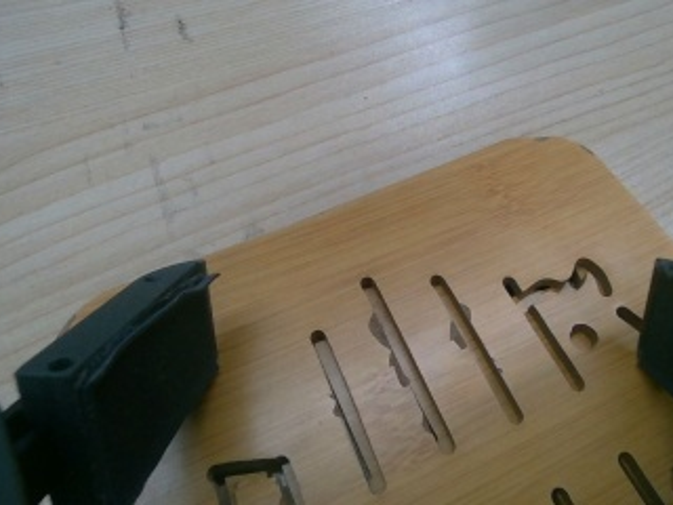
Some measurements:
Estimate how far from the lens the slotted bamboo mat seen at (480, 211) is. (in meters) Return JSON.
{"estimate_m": 0.116}

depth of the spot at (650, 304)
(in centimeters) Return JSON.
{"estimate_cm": 7.8}

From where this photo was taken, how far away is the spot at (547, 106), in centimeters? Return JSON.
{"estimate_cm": 14.3}

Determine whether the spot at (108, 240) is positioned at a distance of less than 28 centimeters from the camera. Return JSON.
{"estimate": true}

